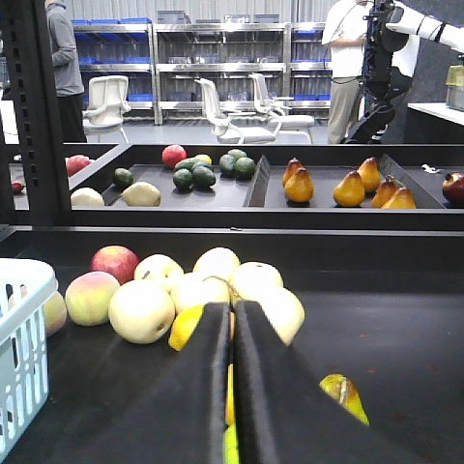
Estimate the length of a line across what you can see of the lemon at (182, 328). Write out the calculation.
Real size ~ 5.5 cm
Endpoints: (173, 347), (193, 307)
Apparent size = sqrt((193 - 173)**2 + (347 - 307)**2) = 45 px
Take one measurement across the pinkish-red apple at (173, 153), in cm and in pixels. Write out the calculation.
Real size ~ 7.6 cm
Endpoints: (163, 162), (181, 148)
Apparent size = sqrt((181 - 163)**2 + (162 - 148)**2) = 23 px
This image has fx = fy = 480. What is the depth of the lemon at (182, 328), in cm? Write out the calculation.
Distance = focal length * real size / apparent size = 480 * 5.5 / 45 = 58.7 cm
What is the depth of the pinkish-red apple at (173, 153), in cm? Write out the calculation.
Distance = focal length * real size / apparent size = 480 * 7.6 / 23 = 158.6 cm
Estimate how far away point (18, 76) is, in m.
0.810
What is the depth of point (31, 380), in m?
0.487
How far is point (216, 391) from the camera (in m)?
0.077
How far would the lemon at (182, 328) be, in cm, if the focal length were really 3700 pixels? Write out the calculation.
Distance = focal length * real size / apparent size = 3700 * 5.5 / 45 = 452.2 cm
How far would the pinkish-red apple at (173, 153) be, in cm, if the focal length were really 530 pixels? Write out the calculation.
Distance = focal length * real size / apparent size = 530 * 7.6 / 23 = 175.1 cm
